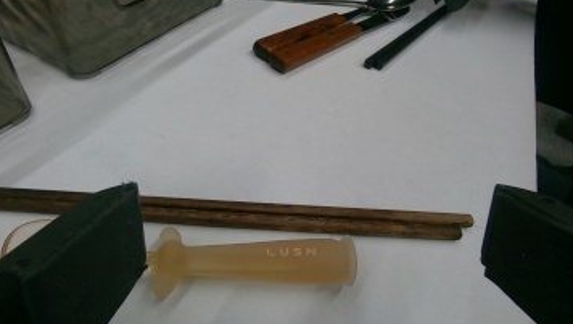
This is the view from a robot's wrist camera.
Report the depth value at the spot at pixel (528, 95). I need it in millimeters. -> 287 mm.
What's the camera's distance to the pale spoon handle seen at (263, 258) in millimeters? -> 137 mm.
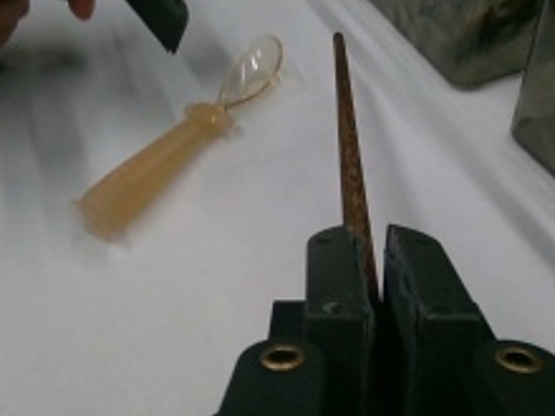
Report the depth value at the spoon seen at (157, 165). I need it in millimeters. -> 233 mm.
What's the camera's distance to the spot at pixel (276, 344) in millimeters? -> 71 mm.
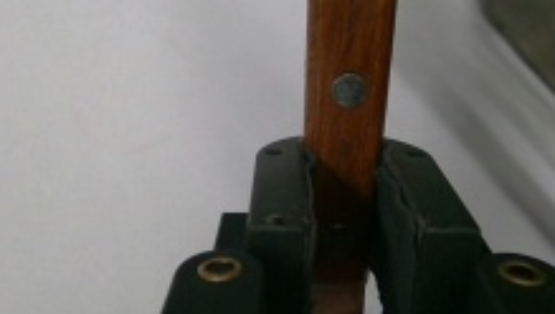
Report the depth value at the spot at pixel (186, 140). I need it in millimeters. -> 165 mm.
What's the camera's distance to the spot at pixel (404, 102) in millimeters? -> 162 mm.
